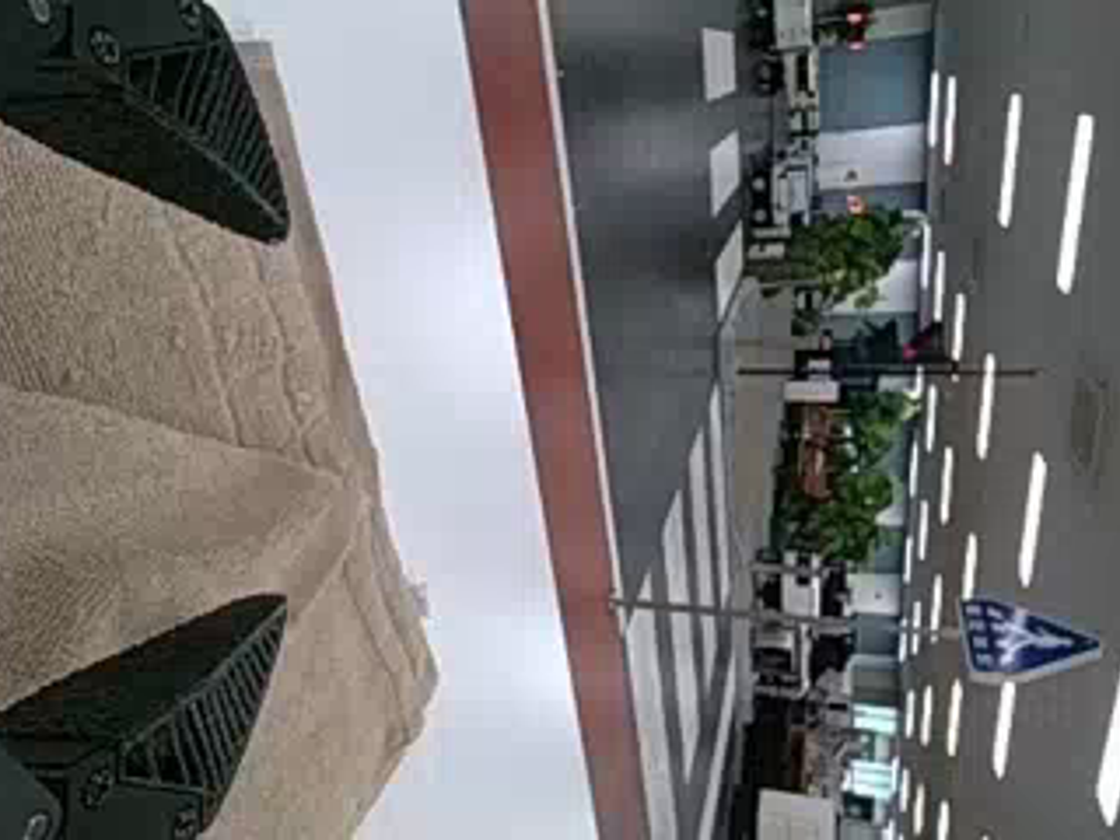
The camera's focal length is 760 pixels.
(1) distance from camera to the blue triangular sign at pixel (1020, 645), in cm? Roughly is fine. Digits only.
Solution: 300
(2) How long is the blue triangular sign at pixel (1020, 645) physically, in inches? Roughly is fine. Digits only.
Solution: 20
